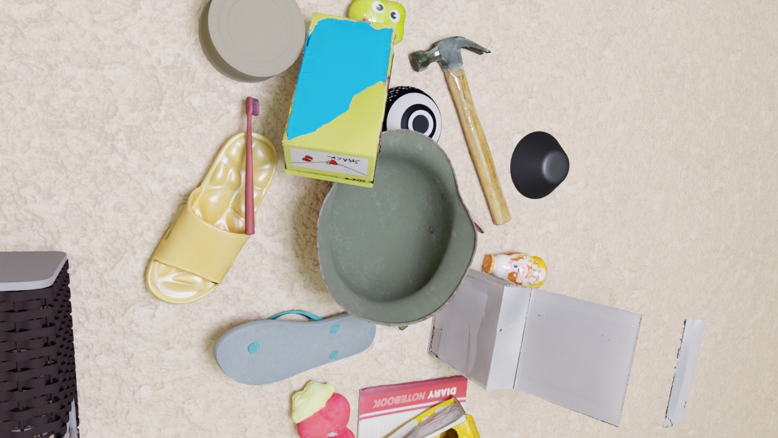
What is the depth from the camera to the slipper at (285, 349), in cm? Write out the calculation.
Edge pixels: (215, 358), (375, 336)
True size across the view ≈ 24.7 cm
Size in pixels = √((375 − 215)² + (358 − 336)²) = 162 px
Focal length ≈ 560 px
Depth = focal length × true size ÷ size in pixels = 560 × 24.7 ÷ 162 = 85.4 cm
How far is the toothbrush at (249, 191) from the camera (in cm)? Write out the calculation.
Edge pixels: (252, 97), (251, 235)
True size across the view ≈ 18.4 cm
Size in pixels = √((252 − 251)² + (235 − 97)²) = 138 px
Depth = focal length × true size ÷ size in pixels = 560 × 18.4 ÷ 138 = 74.7 cm
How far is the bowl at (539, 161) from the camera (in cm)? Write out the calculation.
Edge pixels: (539, 131), (539, 198)
True size across the view ≈ 12.1 cm
Size in pixels = 198 − 131 = 67 px
Depth = focal length × true size ÷ size in pixels = 560 × 12.1 ÷ 67 = 101.1 cm
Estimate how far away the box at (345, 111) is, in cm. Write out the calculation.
Edge pixels: (350, 19), (325, 180)
True size across the view ≈ 21.5 cm
Size in pixels = √((350 − 325)² + (180 − 19)²) = 163 px
Depth = focal length × true size ÷ size in pixels = 560 × 21.5 ÷ 163 = 73.9 cm
